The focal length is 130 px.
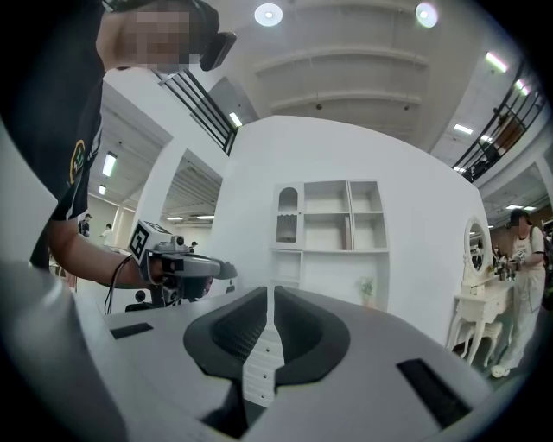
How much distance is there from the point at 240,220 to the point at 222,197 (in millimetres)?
560

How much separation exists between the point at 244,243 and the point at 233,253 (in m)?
0.18

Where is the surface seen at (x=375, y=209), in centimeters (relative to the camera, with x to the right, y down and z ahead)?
(97.8, -11.8, 110.0)

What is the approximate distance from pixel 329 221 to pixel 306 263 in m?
0.49

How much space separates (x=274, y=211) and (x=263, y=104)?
4.89 metres

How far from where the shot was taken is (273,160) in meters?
1.77

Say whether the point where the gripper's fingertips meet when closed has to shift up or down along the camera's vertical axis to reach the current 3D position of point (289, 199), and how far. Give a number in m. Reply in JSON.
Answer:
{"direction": "up", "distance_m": 0.269}

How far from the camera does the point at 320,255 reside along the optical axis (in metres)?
1.21

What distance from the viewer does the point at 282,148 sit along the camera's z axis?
1803 mm

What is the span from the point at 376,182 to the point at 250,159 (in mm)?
1752

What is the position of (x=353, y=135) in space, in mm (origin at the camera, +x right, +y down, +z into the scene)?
(1132, -1244, 1532)

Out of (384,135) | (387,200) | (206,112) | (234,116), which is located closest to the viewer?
(387,200)

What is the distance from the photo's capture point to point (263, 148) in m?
1.93

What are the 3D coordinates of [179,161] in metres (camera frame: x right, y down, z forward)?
(-1.154, -0.722, 1.266)

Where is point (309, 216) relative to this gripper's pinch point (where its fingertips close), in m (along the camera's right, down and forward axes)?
(0.323, -0.100, 1.090)

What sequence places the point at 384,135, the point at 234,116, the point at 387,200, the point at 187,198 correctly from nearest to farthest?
1. the point at 387,200
2. the point at 384,135
3. the point at 187,198
4. the point at 234,116

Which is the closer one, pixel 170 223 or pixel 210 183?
pixel 210 183

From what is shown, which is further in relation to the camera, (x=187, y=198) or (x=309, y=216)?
(x=187, y=198)

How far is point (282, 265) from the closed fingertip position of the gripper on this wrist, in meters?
1.28

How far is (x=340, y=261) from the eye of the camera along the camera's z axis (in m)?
1.14

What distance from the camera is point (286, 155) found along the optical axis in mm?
1728

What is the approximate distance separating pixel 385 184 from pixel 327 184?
75.0 cm

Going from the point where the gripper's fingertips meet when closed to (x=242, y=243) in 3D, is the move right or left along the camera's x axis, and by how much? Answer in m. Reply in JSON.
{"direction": "left", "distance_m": 0.392}

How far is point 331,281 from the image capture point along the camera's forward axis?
1.11 m

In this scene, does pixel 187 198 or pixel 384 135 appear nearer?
pixel 384 135

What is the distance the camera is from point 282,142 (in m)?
1.84

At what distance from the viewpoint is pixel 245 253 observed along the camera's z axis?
1456 millimetres
